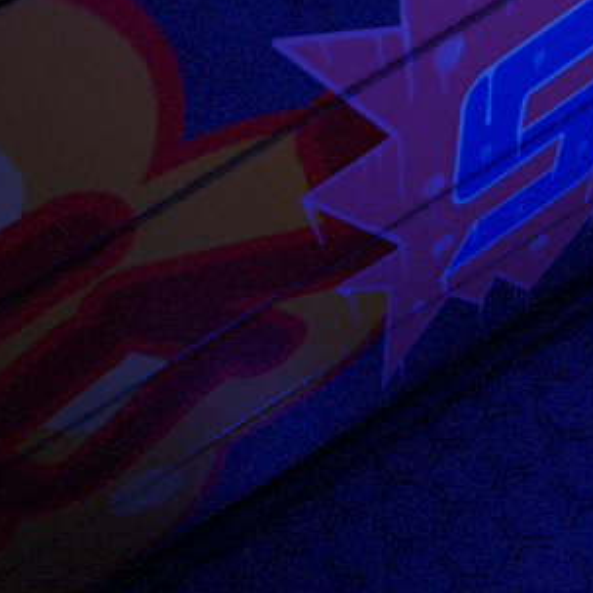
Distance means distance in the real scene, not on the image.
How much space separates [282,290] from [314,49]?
1.16 meters

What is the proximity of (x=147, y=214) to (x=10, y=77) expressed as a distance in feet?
2.29

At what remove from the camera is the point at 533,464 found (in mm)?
4204

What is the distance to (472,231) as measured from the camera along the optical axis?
338 cm

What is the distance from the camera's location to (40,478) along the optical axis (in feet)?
9.49

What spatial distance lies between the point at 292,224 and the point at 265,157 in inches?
16.1

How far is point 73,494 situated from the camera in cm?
314

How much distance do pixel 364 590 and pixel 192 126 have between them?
3143 mm

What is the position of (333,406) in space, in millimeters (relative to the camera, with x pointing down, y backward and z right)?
(651, -4004, 200)

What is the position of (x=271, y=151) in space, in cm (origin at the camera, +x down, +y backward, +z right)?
(-53, -221, -10)

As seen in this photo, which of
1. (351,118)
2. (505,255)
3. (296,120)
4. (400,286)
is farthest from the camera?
(505,255)

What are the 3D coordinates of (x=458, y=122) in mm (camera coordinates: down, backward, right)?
(-739, -2670, 661)

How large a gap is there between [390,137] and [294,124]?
0.50 m

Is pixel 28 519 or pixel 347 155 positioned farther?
pixel 28 519

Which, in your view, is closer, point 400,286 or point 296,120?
point 296,120

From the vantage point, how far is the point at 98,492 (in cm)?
326

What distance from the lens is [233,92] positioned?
1.94 metres

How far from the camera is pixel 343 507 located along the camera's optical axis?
426 centimetres

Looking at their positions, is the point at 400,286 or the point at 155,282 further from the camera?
the point at 400,286

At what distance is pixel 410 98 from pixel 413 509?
274 cm

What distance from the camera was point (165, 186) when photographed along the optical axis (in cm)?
206

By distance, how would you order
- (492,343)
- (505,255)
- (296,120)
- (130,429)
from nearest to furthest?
(296,120)
(130,429)
(505,255)
(492,343)

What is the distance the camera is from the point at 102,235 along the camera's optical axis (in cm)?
206
